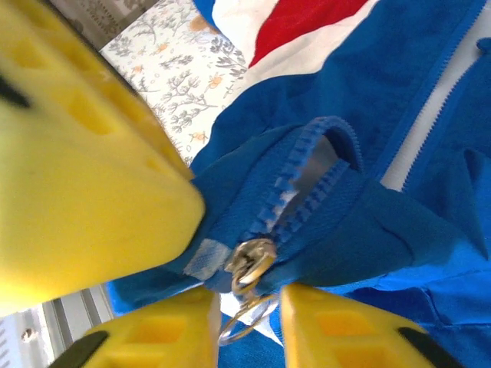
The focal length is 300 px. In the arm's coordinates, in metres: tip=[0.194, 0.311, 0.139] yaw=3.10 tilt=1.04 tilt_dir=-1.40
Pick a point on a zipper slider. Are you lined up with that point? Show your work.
Zipper slider: at (255, 256)
Spot straight below the gripper: (251, 297)
Gap right in the picture ≈ 0.012 m
Gap up in the picture ≈ 0.003 m
Picture right, in the arm's axes = (cos(yaw), sin(yaw)) = (cos(3.10), sin(3.10)) = (-0.999, 0.042)
Picture up, in the arm's axes = (-sin(yaw), cos(yaw)) = (-0.042, -0.999)
Move = gap right × picture right + gap up × picture up = 0.012 × (-0.999, 0.042) + 0.003 × (-0.042, -0.999) = (-0.012, -0.002) m
Goal = tip + move = (0.194, 0.311) + (-0.012, -0.002) = (0.182, 0.309) m
Length of the move = √((-0.012)² + (-0.002)²) = 0.012 m
Lined up (within 0.02 m)? 0.012 < 0.02, so yes
